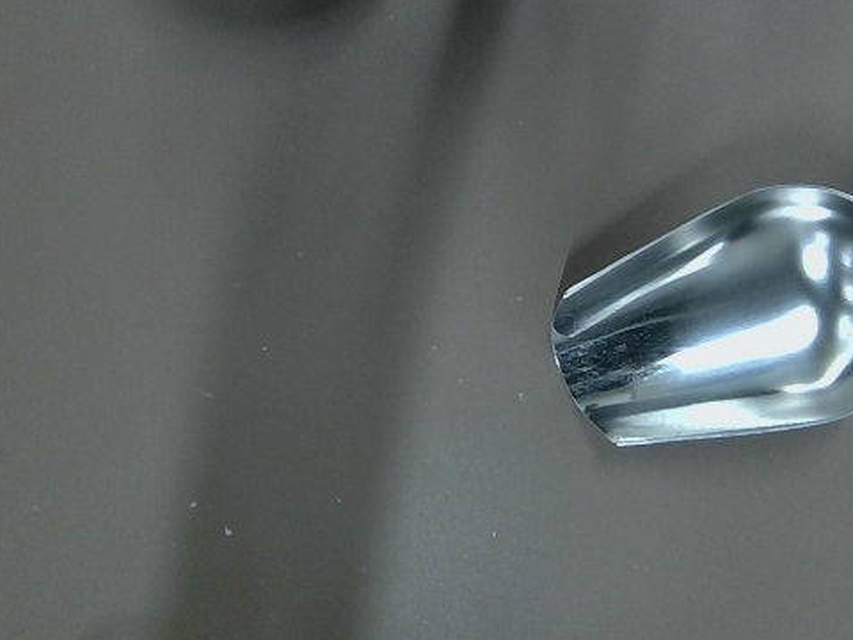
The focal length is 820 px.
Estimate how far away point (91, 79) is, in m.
0.36
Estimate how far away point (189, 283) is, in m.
0.36
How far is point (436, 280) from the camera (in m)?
0.36
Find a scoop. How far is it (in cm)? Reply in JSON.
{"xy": [745, 313], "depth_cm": 34.7}
